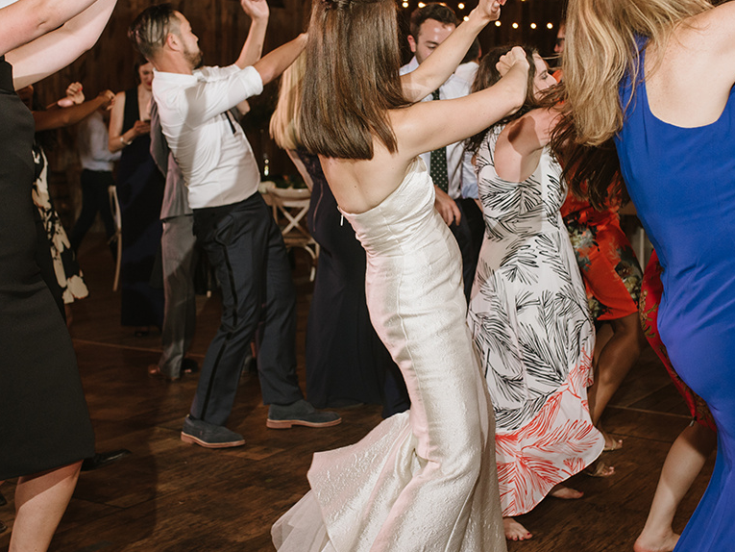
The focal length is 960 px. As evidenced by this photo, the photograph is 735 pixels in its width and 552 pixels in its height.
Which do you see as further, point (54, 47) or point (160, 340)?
point (160, 340)

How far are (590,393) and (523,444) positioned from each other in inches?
31.7

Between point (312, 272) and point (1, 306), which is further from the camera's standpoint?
point (312, 272)

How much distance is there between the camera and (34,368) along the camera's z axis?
2039mm

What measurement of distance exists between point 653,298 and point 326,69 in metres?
1.05

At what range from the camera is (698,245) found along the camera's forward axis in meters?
1.66

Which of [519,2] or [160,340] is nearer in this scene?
[160,340]

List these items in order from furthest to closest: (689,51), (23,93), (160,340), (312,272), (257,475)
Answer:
(312,272) → (160,340) → (23,93) → (257,475) → (689,51)

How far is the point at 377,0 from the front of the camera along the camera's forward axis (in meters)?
2.10

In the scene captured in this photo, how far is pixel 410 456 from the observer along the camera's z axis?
2.16m

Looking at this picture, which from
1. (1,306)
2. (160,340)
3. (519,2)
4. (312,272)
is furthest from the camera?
(519,2)

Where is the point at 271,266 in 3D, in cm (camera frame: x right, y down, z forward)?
(-39, -4, 394)

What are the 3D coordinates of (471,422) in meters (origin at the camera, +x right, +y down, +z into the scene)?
(0.23, 0.32, 2.10)

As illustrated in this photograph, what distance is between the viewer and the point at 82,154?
7321 mm

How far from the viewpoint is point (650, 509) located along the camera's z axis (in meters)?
2.67

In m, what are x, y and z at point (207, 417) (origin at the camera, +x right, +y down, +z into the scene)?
(-0.62, 0.55, 3.74)

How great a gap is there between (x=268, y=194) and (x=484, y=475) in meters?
5.77

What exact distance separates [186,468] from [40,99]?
696cm

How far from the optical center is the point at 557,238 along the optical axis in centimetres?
294

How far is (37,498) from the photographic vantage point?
2143 mm

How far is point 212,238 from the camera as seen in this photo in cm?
383

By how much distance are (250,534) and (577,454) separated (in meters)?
0.99

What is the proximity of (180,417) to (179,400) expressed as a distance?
12.3 inches
